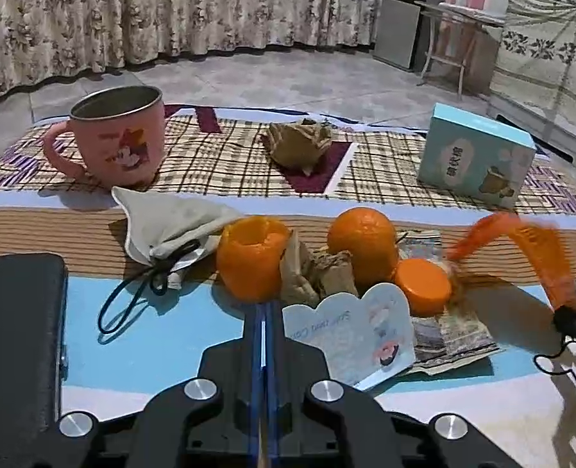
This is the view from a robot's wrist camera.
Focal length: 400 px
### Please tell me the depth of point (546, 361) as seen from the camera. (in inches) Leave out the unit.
8.3

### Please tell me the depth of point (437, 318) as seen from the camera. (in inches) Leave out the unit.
9.1

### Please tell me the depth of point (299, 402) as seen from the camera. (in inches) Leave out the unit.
3.1

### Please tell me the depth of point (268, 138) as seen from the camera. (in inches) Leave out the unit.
14.7

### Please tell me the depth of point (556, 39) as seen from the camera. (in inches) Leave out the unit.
60.7

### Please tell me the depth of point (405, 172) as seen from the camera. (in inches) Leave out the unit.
15.3

